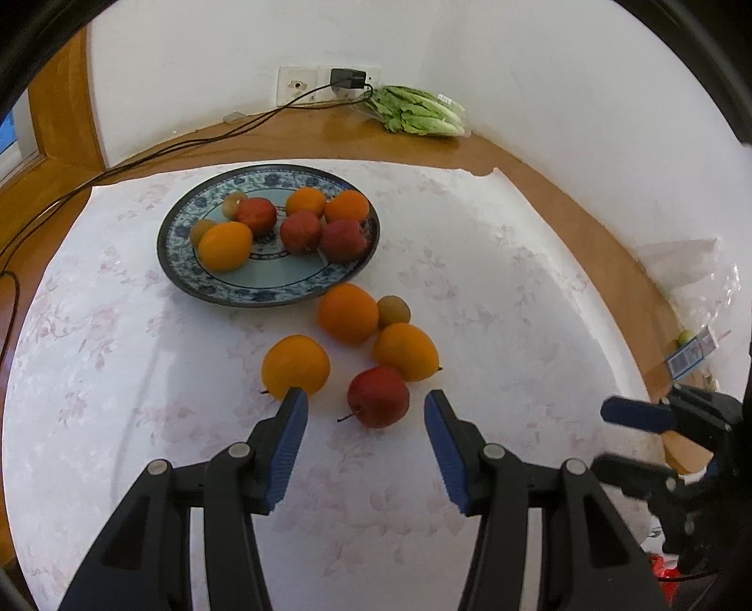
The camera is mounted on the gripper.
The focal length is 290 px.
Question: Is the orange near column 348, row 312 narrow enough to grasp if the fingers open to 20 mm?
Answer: No.

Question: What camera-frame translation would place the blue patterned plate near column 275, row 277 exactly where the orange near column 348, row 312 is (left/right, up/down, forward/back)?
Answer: Right 52 mm, down 25 mm, back 32 mm.

